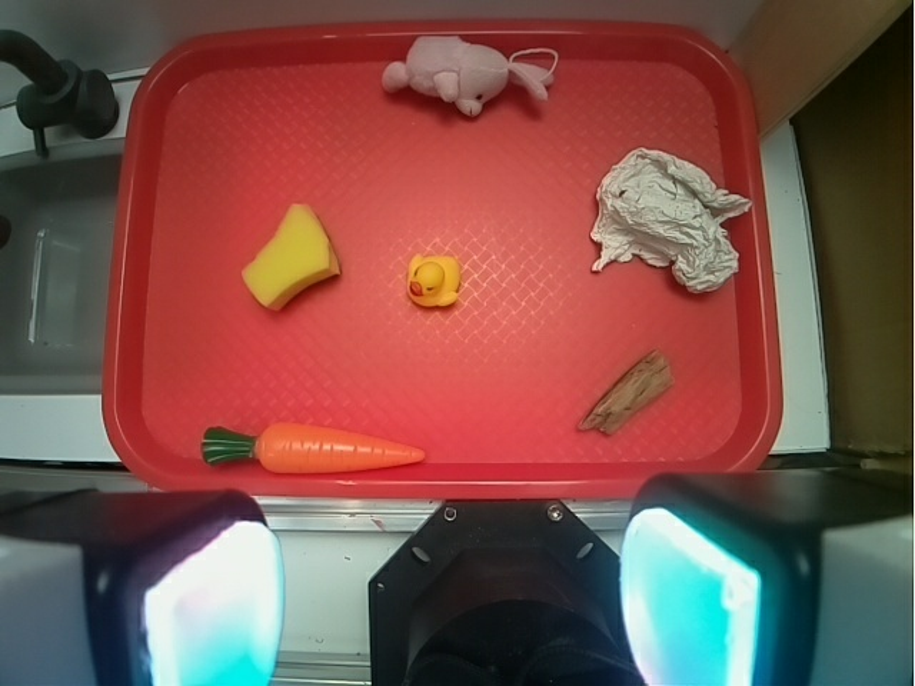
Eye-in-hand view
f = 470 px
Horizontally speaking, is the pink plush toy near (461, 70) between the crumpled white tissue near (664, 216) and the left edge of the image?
yes
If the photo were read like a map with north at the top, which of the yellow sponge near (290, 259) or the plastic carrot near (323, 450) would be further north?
the yellow sponge
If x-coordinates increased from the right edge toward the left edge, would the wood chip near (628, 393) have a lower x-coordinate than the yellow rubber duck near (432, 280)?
yes
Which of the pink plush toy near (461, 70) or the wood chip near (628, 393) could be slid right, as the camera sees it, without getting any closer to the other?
the wood chip
